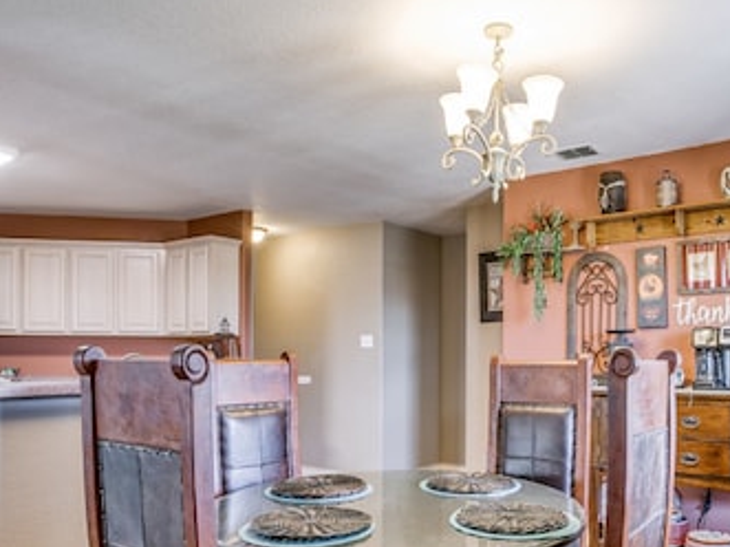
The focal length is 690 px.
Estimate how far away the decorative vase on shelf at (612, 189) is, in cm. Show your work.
Edges: (612, 170), (612, 213)
Real size ~ 27.1 cm
Size in pixels = 213 - 170 = 43 px
Distance from the camera = focal length * real size / size in pixels = 690 * 27.1 / 43 = 434.9 cm
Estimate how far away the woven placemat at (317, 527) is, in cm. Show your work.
Edges: (247, 524), (372, 524)
Real size ~ 30.6 cm
Size in pixels = 372 - 247 = 125 px
Distance from the camera = focal length * real size / size in pixels = 690 * 30.6 / 125 = 168.9 cm
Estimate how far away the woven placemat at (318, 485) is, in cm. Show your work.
Edges: (267, 490), (368, 485)
Real size ~ 30.8 cm
Size in pixels = sqrt((368 - 267)**2 + (490 - 485)**2) = 101 px
Distance from the camera = focal length * real size / size in pixels = 690 * 30.8 / 101 = 210.4 cm
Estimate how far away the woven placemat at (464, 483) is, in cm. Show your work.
Edges: (420, 483), (519, 483)
Real size ~ 31.9 cm
Size in pixels = 519 - 420 = 99 px
Distance from the camera = focal length * real size / size in pixels = 690 * 31.9 / 99 = 222.3 cm
